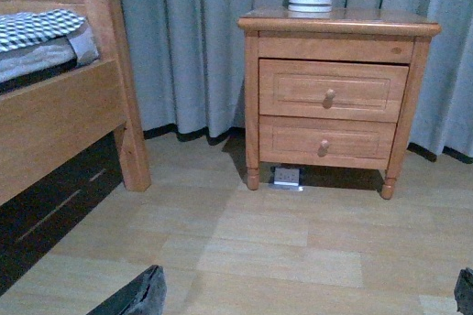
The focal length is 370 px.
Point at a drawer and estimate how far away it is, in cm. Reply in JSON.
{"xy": [300, 89], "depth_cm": 92.1}
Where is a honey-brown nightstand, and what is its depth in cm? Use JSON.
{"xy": [333, 80], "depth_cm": 90.0}
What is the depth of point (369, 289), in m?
0.796
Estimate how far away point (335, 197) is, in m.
1.118
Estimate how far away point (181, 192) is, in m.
1.130
